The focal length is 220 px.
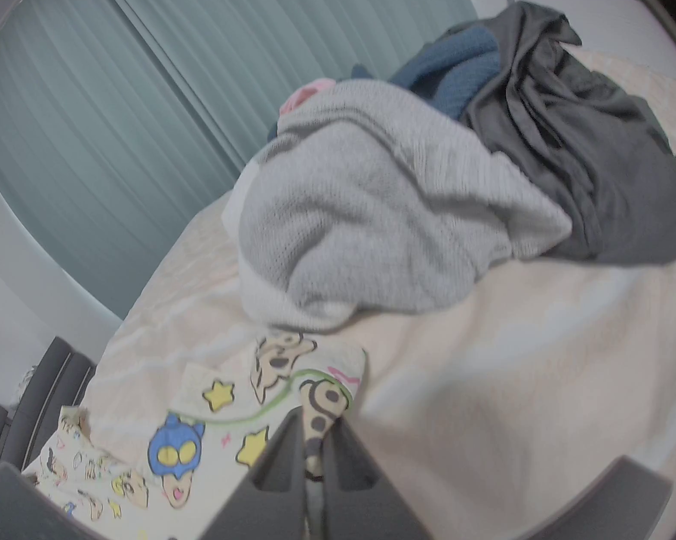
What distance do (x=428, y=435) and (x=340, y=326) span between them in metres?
0.07

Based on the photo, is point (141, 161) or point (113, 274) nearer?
point (141, 161)

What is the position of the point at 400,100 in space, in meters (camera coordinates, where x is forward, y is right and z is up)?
(0.118, 0.041, 0.103)

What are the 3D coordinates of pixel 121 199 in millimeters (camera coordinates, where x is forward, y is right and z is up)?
(935, -1277, 468)

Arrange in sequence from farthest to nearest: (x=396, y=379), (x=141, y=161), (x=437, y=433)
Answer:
(x=141, y=161) > (x=396, y=379) > (x=437, y=433)

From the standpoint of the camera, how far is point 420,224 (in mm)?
108

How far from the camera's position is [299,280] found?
10.9 centimetres

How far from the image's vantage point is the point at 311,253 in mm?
111

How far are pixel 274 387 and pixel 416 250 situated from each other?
9.5cm

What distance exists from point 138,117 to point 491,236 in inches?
58.50

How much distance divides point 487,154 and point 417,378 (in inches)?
4.63

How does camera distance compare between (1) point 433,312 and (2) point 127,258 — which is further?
(2) point 127,258

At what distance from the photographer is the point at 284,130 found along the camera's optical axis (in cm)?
17.4

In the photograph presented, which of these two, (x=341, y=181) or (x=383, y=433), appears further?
(x=341, y=181)

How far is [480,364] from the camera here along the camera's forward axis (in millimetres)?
83

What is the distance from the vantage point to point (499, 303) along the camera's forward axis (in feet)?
0.33

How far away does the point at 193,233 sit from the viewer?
23.84 inches

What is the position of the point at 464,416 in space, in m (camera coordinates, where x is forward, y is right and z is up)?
(0.071, 0.052, -0.055)

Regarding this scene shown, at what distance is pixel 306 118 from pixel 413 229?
0.12 m

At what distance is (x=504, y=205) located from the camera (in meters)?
0.09

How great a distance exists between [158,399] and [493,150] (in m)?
0.33

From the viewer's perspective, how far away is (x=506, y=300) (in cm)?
9.8

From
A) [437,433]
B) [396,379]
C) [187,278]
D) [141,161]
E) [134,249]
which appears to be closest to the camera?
[437,433]
